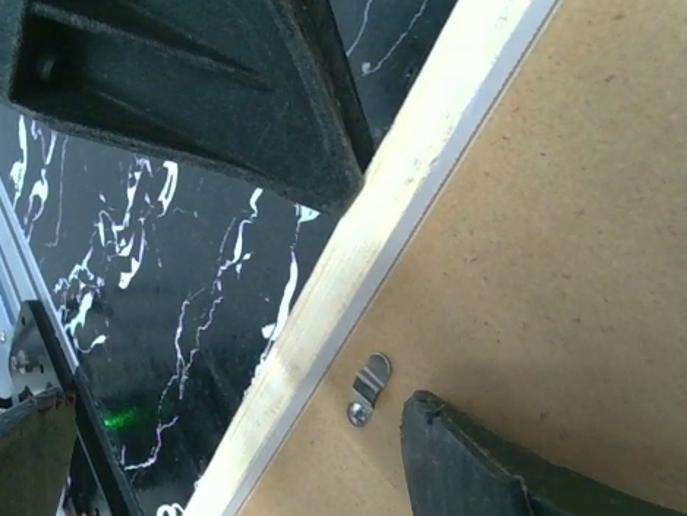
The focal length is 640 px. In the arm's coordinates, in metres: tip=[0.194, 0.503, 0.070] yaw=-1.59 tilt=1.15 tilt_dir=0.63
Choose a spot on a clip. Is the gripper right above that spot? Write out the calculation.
Clip: pixel (368, 387)
Where the gripper would land: (346, 387)
Gap right in the image ≈ 0.008 m
Gap up in the image ≈ 0.001 m
Image right, in the arm's axes = (cos(yaw), sin(yaw)) = (cos(-1.59), sin(-1.59)) = (-0.019, -1.000)
Image up, in the arm's axes = (-sin(yaw), cos(yaw)) = (1.000, -0.019)
Move = gap right · image right + gap up · image up = 0.008 · (-0.019, -1.000) + 0.001 · (1.000, -0.019) = (0.001, -0.008) m
Target = tip + move = (0.194, 0.503) + (0.001, -0.008) = (0.195, 0.495) m
Distance to move = √(0.001² + (-0.008)²) = 0.008 m
Lined up (within 0.02 m)? 0.008 < 0.02, so yes
